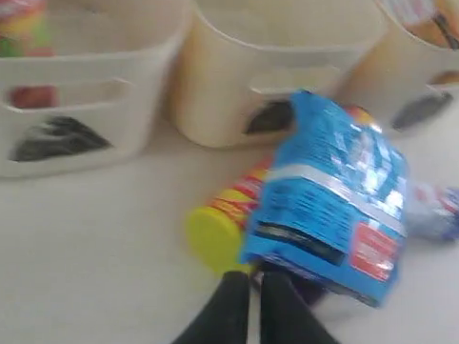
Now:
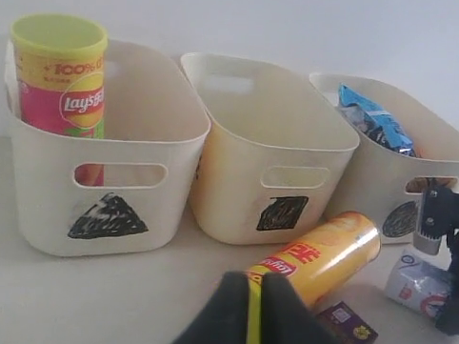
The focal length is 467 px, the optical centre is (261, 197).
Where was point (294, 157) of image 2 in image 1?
[294, 58]
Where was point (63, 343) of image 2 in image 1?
[27, 294]
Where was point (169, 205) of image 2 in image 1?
[137, 117]
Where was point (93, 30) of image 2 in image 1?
out of view
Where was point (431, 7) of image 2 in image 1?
out of view
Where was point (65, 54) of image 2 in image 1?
out of view
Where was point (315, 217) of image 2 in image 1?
hidden
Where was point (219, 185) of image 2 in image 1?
[198, 87]
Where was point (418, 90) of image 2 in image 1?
out of view
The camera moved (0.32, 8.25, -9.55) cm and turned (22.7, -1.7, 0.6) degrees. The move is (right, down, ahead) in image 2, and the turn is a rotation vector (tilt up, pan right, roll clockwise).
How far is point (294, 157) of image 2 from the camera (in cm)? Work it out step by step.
In image 1: (294, 58)
Lens distortion: small
Corrected for the turn = (294, 58) rotated by (-22.7, 1.7, -0.6) degrees = (306, 247)
Shift in y = 247 − 157 = 90 px
Pixels from centre = 247 − 197 = 50 px
Depth = (focal length × move down − pixels from centre × move ahead) ÷ shift = (467 × 8.25 − 50 × (-9.55)) ÷ 90 = (3852.75 − (-477.5)) ÷ 90 = 4330.25 ÷ 90 = 48.1 cm
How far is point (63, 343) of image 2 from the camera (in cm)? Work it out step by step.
In image 1: (27, 294)
Lens distortion: small
Corrected for the turn = (27, 294) rotated by (-22.7, 1.7, -0.6) degrees = (5, 517)
Shift in y = 517 − 343 = 174 px
Pixels from centre = 517 − 197 = 320 px
Depth = (focal length × move down − pixels from centre × move ahead) ÷ shift = (467 × 8.25 − 320 × (-9.55)) ÷ 174 = (3852.75 − (-3056)) ÷ 174 = 6908.75 ÷ 174 = 39.7 cm
